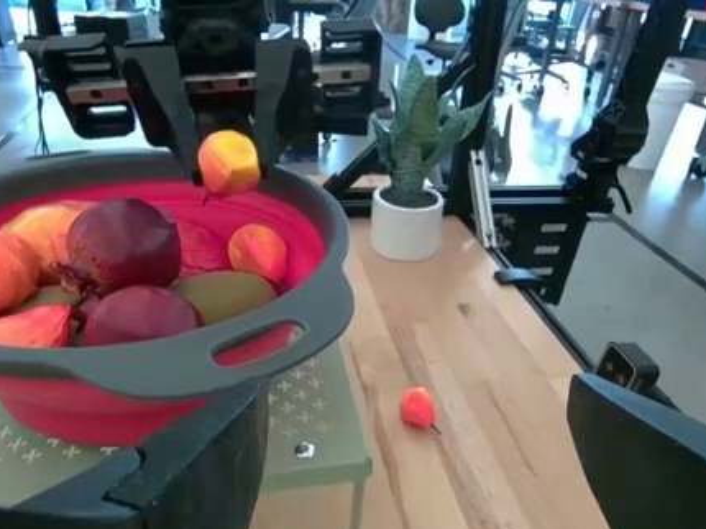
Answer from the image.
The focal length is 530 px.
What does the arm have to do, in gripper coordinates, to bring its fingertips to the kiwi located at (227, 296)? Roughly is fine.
Left: 8 centimetres / down: 3 centimetres / forward: 14 centimetres
